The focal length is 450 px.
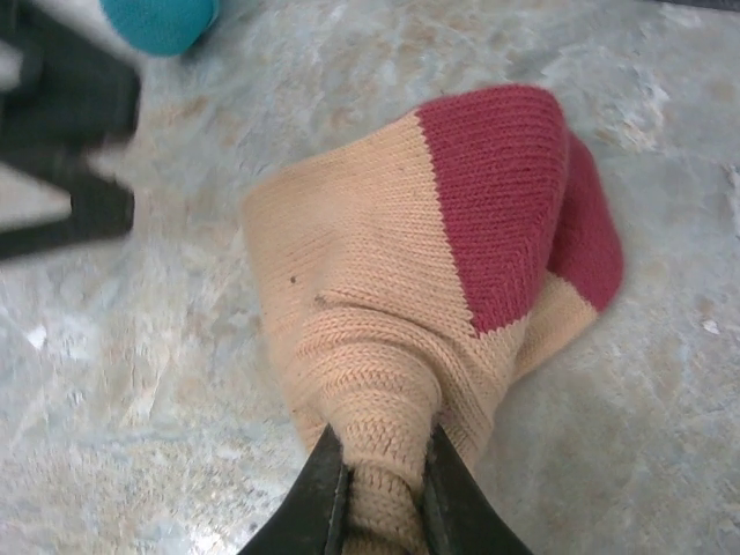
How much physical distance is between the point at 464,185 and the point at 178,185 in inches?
5.65

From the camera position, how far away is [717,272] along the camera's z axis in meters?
0.115

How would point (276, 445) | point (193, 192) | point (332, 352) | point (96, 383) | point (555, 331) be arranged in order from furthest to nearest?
1. point (193, 192)
2. point (96, 383)
3. point (276, 445)
4. point (555, 331)
5. point (332, 352)

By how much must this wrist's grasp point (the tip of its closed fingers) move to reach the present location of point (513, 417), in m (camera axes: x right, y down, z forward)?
(0.034, 0.001, 0.020)

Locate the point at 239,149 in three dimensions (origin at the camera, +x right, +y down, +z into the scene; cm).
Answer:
(-5.6, -5.4, 18.8)

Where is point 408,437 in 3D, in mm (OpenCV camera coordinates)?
(5, 25, 72)

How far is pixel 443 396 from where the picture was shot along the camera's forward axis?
0.088 metres

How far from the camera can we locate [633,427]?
0.349ft

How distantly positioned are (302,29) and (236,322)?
14.3 cm

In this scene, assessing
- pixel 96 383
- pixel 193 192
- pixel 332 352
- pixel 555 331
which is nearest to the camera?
pixel 332 352

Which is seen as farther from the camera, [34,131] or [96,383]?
[96,383]

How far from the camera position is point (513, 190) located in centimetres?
8.9

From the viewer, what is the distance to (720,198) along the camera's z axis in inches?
4.79

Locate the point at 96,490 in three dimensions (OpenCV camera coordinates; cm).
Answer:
(-8.9, 6.8, 14.4)

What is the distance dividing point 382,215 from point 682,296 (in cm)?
8.2

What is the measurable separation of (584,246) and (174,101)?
7.86 inches

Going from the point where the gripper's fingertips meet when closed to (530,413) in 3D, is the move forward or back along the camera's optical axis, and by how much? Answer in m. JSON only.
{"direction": "forward", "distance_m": 0.020}

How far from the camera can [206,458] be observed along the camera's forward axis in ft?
0.448

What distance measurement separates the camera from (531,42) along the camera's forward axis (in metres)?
0.164

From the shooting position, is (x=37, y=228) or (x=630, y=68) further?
(x=630, y=68)

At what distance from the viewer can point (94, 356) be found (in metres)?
0.167

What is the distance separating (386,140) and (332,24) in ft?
0.449

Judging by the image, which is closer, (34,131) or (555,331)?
(34,131)

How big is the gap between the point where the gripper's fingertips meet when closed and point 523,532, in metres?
0.042

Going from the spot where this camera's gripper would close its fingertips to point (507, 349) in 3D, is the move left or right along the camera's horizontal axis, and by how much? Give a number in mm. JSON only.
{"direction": "right", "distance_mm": 25}

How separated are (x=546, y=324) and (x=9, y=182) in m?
0.269

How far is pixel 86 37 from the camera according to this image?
0.226 feet
